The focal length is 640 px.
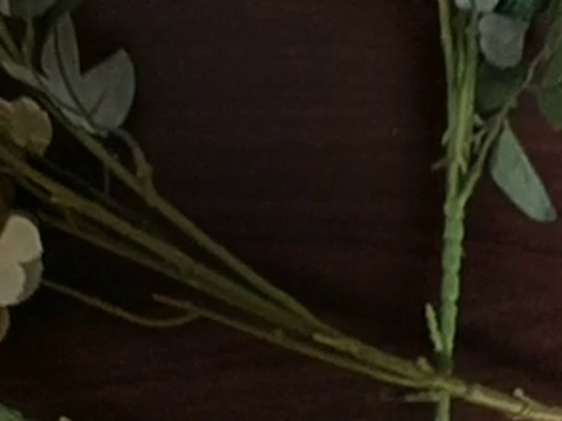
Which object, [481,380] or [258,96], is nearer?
[481,380]

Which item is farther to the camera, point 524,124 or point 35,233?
point 524,124

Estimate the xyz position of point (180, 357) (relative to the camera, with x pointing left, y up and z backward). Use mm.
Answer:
(33, -45, -198)

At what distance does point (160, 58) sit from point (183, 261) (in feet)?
0.257

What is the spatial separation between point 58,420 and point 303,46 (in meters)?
0.153

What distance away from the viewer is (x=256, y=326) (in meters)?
0.201

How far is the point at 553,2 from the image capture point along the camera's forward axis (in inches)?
8.27

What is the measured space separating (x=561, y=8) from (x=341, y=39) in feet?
0.265

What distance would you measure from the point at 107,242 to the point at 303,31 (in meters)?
0.103

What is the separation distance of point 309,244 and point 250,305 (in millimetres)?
31

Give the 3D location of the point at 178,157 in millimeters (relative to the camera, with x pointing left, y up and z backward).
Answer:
(35, 18, -217)

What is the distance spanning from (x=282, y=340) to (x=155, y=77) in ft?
0.341

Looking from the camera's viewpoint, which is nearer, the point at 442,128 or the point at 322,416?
the point at 322,416

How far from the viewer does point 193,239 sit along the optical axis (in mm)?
208

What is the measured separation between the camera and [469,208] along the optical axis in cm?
21.5

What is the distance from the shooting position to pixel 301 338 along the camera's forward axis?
19.6 centimetres

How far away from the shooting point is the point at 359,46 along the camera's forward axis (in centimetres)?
23.1

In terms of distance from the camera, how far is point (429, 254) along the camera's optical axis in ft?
0.687

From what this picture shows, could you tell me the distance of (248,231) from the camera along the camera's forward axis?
0.210 meters

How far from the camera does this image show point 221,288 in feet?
0.646

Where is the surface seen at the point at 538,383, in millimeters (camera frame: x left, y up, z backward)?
(-86, -57, -197)
